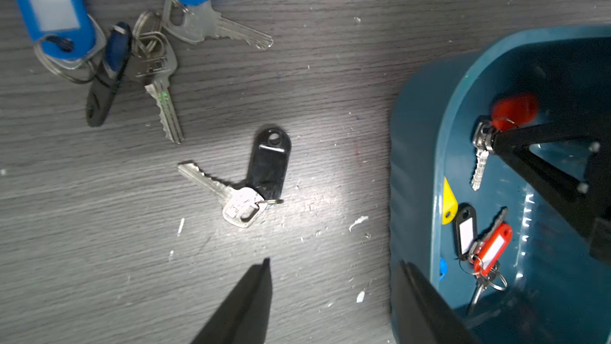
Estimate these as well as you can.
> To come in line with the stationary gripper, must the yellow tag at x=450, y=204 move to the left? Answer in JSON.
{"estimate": true}
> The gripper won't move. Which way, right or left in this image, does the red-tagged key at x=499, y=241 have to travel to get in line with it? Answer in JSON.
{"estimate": "left"}
